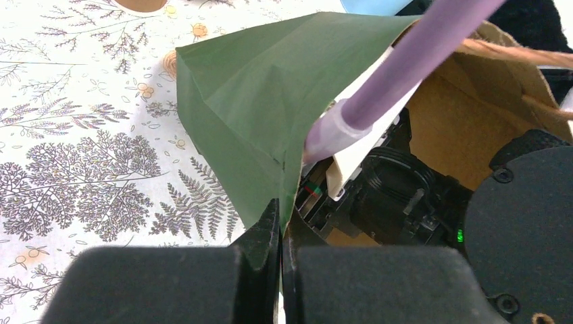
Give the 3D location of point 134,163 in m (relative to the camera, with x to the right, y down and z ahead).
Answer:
(-0.155, -0.002, 0.293)

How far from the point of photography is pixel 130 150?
0.293m

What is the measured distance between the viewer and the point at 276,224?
0.106 m

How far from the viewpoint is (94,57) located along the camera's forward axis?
11.60 inches

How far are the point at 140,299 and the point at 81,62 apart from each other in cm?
34.2

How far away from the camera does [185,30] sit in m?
0.347

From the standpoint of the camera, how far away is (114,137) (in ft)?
0.947

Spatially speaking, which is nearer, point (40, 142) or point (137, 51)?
point (40, 142)

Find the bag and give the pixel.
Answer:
(236, 101)

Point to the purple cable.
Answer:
[405,61]

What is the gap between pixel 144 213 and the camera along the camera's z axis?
0.943 ft

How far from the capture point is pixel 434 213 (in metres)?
0.150

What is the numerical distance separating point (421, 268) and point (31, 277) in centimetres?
31.9

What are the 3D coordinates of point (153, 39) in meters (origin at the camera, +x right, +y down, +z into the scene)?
(-0.152, -0.143, 0.327)

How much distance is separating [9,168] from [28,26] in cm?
13.8

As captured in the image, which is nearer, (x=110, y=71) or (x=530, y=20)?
(x=110, y=71)

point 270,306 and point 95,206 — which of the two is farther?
point 95,206

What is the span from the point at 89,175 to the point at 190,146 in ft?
0.322

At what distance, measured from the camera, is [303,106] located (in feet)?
0.359
